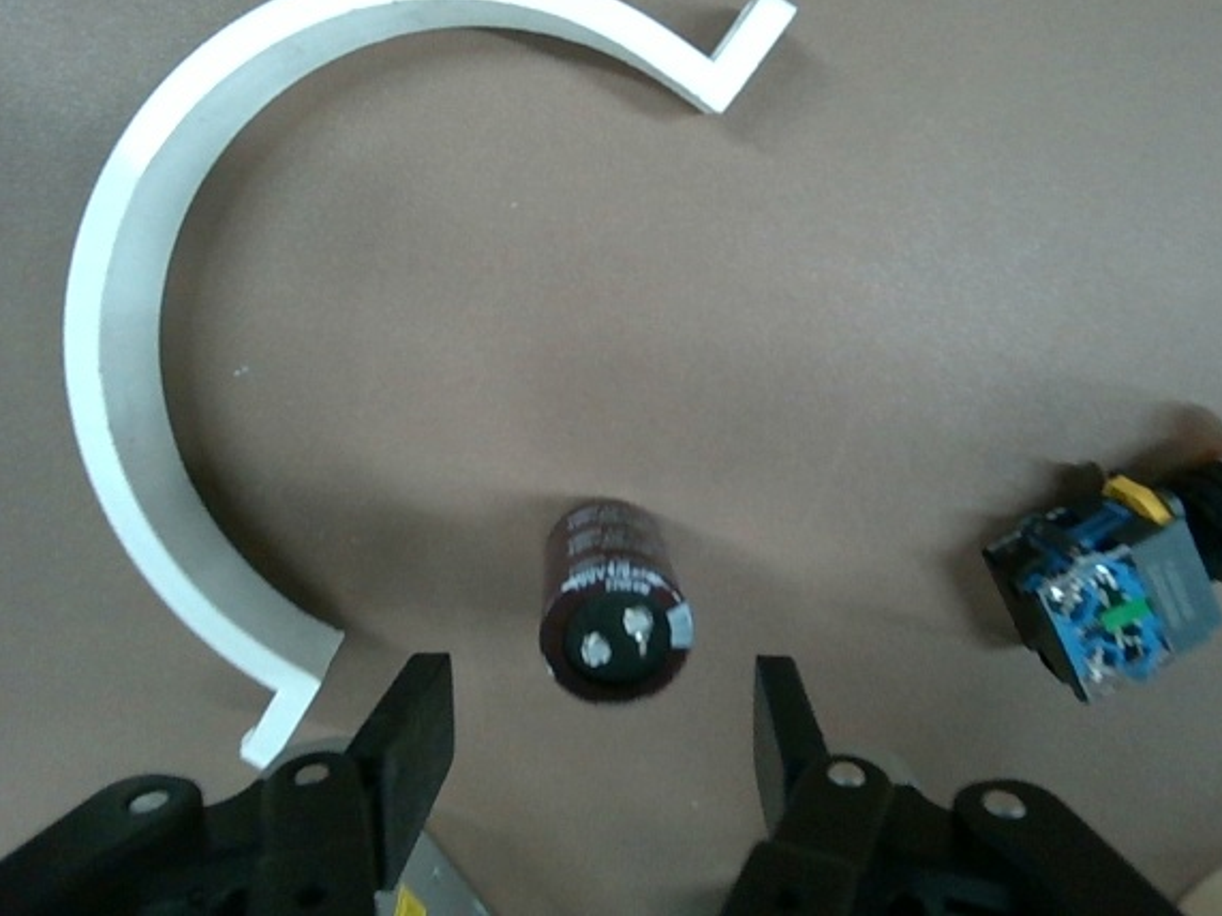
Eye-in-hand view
Prompt: 1.6 centimeters wide hole, the capacitor at (615, 615) pass or not
Response: no

